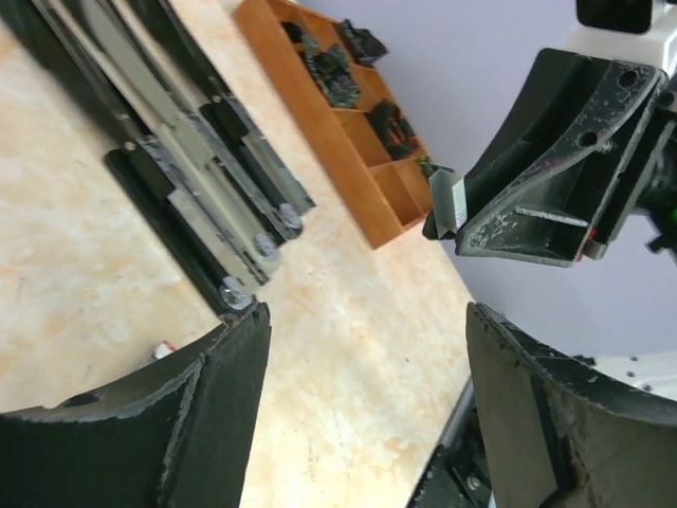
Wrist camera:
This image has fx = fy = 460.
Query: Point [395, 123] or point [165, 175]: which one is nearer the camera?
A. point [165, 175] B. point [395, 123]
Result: A
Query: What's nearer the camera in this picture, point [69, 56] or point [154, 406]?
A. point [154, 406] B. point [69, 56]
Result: A
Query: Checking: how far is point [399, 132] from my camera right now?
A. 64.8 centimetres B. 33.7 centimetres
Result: A
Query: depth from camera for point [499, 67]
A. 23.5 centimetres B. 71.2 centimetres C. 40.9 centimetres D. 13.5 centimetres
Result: B
